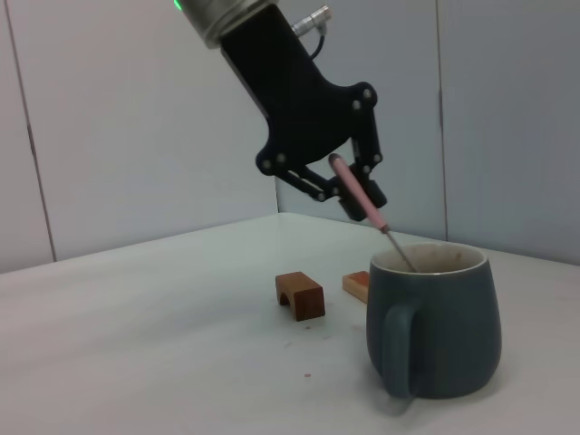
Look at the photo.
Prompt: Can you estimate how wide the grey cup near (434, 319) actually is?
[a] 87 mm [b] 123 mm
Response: a

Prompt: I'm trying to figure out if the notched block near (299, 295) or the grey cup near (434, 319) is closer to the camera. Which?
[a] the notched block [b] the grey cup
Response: b

